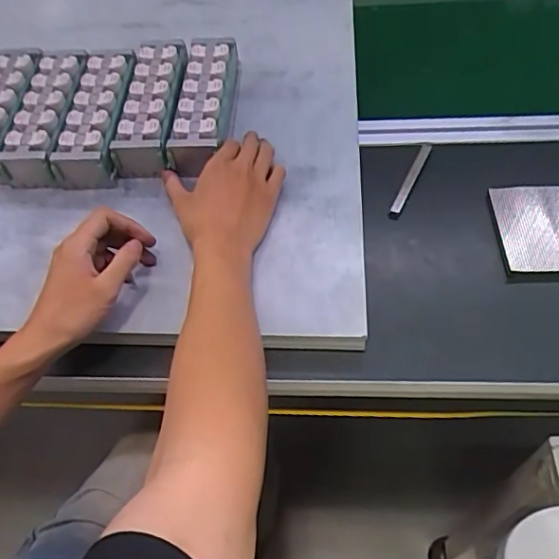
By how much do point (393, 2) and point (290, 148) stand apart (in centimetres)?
42.1

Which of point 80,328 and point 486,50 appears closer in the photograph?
point 80,328

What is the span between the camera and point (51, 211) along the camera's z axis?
0.576m

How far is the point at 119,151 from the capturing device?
1.866 ft

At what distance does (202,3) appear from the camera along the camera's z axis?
0.824 metres

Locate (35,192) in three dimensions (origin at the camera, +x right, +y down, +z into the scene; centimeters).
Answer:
(-26.7, -9.5, 59.6)

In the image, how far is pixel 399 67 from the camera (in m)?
1.044

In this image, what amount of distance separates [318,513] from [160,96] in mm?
876

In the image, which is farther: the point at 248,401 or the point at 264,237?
the point at 264,237

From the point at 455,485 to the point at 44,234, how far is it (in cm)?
88.0

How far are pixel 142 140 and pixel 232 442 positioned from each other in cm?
37.7

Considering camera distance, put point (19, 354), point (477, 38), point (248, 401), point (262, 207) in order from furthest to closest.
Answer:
1. point (477, 38)
2. point (262, 207)
3. point (19, 354)
4. point (248, 401)

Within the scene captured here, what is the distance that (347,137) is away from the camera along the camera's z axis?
1.980 feet

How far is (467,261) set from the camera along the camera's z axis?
554 millimetres

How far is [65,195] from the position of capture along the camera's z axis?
0.593 m

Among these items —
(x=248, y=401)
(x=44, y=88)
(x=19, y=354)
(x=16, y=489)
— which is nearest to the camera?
(x=248, y=401)

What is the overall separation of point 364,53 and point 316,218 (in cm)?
62.2

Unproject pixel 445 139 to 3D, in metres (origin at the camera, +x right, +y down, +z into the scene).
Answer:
(0.196, -0.165, 0.643)

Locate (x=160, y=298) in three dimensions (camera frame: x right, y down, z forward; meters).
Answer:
(-0.111, 0.018, 0.507)

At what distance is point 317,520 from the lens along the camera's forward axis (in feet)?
3.647

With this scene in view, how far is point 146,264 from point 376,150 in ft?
0.981

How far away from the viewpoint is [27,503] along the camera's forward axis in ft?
3.538

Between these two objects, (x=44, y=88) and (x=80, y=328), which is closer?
(x=80, y=328)
